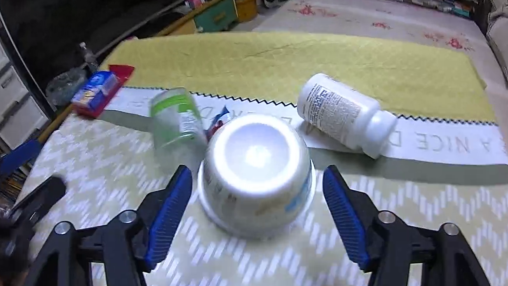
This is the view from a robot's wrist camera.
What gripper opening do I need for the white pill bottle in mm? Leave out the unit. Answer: 46
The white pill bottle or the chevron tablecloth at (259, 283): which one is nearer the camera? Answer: chevron tablecloth
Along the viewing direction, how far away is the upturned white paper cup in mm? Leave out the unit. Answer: 138
